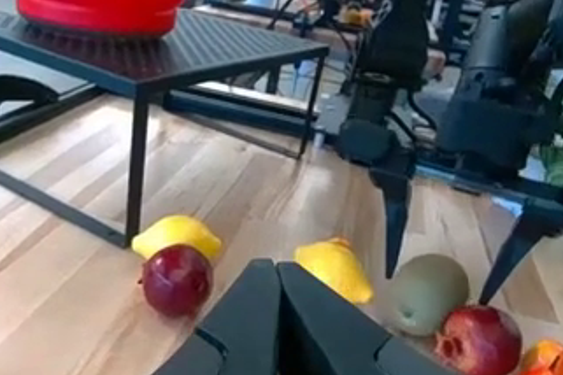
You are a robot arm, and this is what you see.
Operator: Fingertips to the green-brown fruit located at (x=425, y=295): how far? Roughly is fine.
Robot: 31 centimetres
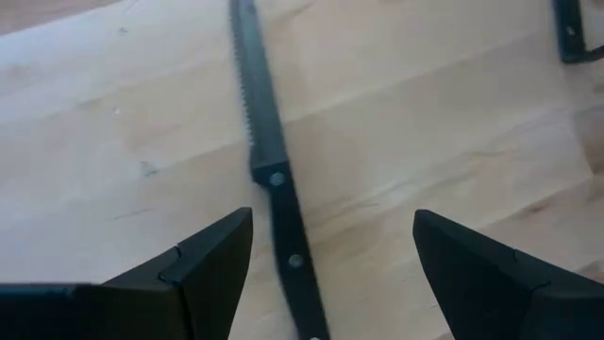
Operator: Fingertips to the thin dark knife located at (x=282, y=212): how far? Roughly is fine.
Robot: 5 centimetres
